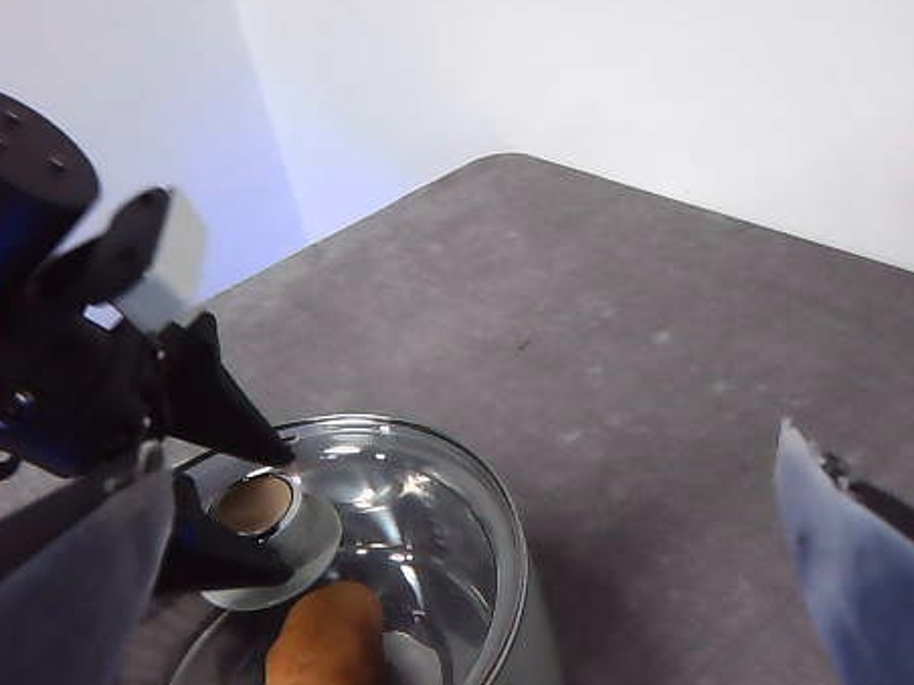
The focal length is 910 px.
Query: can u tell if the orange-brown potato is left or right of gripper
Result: Left
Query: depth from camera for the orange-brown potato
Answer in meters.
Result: 0.062 m
